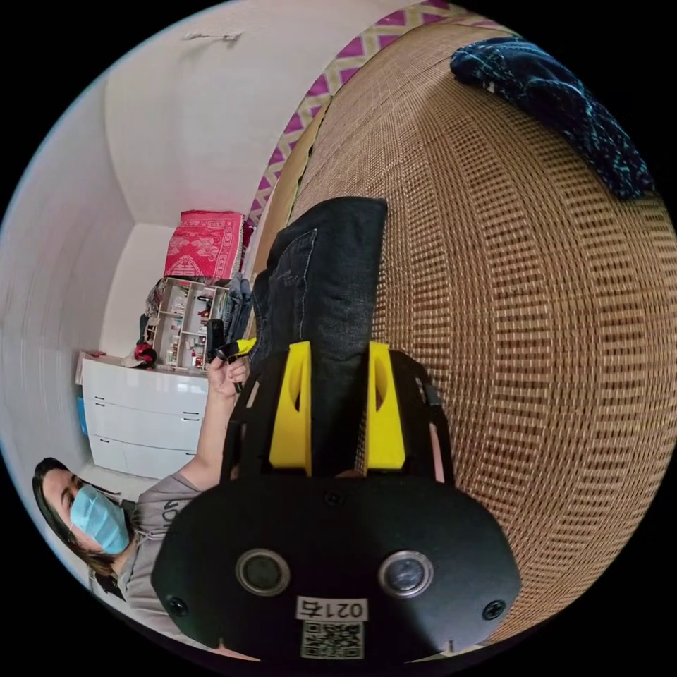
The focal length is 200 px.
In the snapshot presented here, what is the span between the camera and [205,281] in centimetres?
263.9

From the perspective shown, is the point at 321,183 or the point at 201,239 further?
the point at 201,239

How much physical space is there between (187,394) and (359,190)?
9.205 ft

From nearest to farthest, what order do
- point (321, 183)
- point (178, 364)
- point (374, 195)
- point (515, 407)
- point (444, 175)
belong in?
point (515, 407), point (444, 175), point (374, 195), point (321, 183), point (178, 364)

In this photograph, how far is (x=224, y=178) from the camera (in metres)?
1.753

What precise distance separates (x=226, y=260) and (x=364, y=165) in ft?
9.654

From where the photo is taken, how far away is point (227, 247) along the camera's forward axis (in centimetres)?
249.7

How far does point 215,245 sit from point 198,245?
0.291 meters

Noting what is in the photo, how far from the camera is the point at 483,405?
4.68 inches

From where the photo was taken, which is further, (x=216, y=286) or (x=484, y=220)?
(x=216, y=286)

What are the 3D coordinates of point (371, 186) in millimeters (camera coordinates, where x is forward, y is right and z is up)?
(259, 50, 249)

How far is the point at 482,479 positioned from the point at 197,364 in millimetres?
3583

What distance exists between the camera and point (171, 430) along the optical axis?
189.1 centimetres

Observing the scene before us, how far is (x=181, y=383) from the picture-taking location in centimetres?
201.8

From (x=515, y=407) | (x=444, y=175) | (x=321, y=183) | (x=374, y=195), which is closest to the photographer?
(x=515, y=407)

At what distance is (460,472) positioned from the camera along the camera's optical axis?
4.76 inches

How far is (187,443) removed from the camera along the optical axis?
1.997 metres

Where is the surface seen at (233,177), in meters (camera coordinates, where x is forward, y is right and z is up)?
(1.760, -1.333, 2.066)

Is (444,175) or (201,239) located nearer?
(444,175)

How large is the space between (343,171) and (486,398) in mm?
517

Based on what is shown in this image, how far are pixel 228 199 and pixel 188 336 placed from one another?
2178mm

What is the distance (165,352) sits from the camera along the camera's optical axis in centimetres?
245.9

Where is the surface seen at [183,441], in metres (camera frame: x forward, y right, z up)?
(1.964, -2.089, -1.297)
